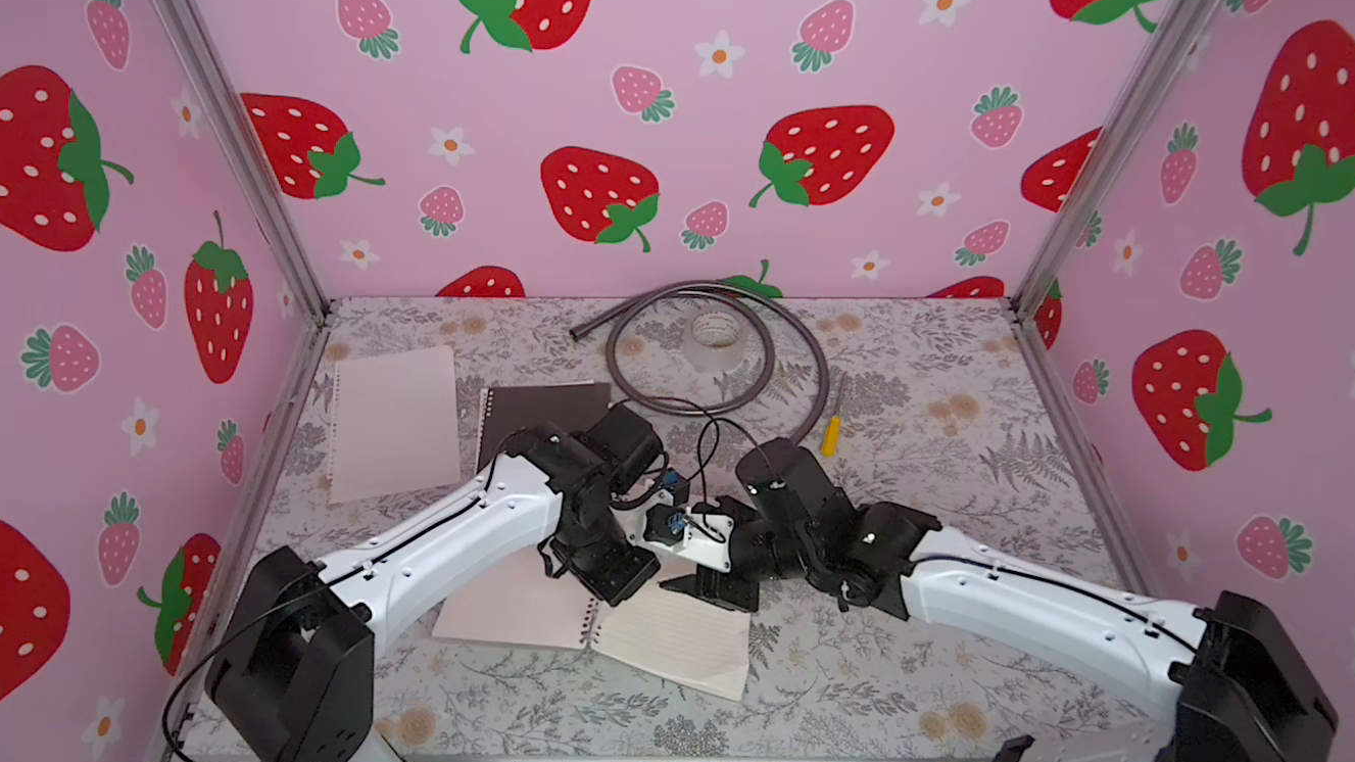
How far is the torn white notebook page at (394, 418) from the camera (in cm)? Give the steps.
Edge pixels: (332, 420), (455, 416)
True span ≈ 18.0 cm
Span in the image = sqrt((455 - 332)^2 + (420 - 416)^2) = 123 px
Focal length ≈ 750 px
Depth = focal length * true span / span in the image = 750 * 18.0 / 123 = 109.8 cm
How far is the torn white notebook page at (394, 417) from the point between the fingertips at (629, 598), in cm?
48.4
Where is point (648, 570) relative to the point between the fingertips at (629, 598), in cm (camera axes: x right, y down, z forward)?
1.9, -5.4, -9.1
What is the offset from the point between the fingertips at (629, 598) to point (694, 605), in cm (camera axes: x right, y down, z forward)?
6.4, -1.9, -8.7
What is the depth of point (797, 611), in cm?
91.1
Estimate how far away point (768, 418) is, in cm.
109.8
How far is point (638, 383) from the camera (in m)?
1.134
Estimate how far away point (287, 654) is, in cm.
48.0
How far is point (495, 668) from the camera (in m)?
0.867
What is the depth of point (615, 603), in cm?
70.5
